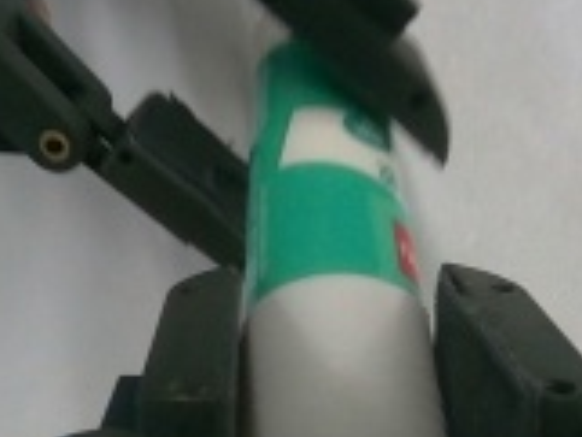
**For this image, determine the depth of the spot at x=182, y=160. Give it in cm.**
~13.2 centimeters

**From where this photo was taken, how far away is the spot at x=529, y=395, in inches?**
~2.7 inches

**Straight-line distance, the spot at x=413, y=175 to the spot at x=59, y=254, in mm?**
~84 millimeters

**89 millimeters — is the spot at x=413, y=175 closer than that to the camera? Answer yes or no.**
no

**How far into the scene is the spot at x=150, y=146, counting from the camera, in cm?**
~12.7 centimeters

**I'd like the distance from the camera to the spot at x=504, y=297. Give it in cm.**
~9.0 centimeters

